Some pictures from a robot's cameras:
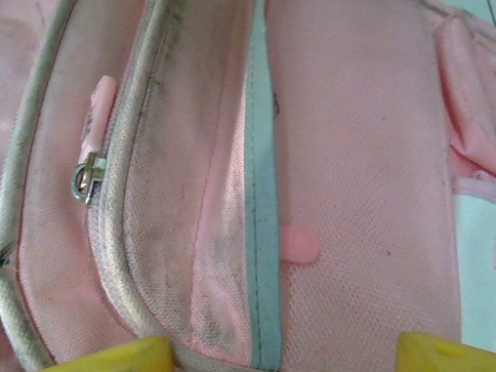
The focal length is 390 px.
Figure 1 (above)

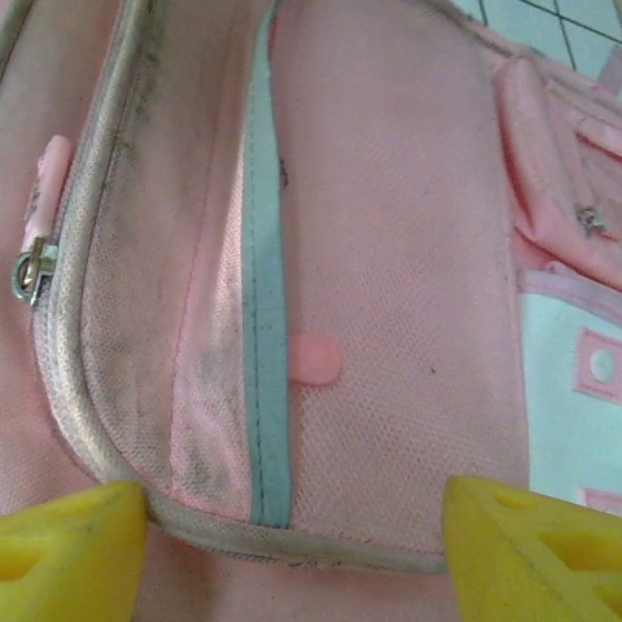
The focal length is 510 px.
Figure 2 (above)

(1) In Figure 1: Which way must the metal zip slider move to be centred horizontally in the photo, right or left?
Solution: right
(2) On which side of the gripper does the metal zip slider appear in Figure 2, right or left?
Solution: left
